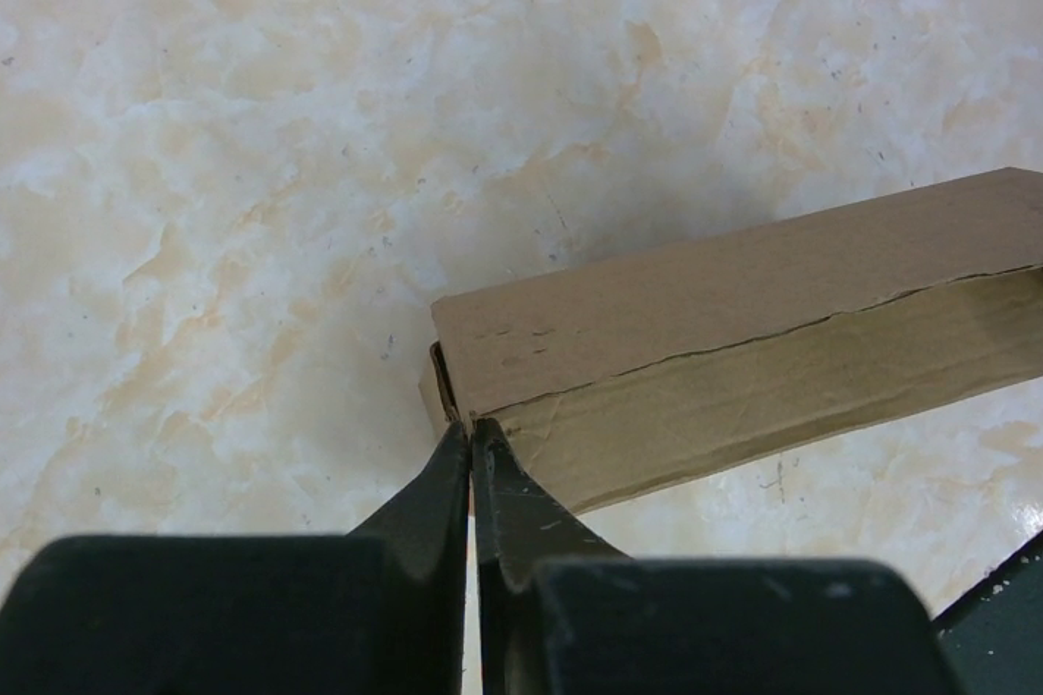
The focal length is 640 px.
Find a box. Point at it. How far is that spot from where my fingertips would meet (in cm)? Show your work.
Where the fingertips would meet: at (475, 434), depth ≈ 14.9 cm
Box: at (825, 311), depth ≈ 14.2 cm
Ahead = object depth − fingertip depth = 14.2 − 14.9 = -0.7 cm
Right of the fingertips ≈ 7.9 cm
Down from the fingertips ≈ -2.8 cm
Total distance = √(ahead² + right² + down²) = √((-0.7)² + 7.9² + (-2.8)²) = 8.4 cm
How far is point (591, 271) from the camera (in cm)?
16.4
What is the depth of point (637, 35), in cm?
26.6
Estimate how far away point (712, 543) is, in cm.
26.3
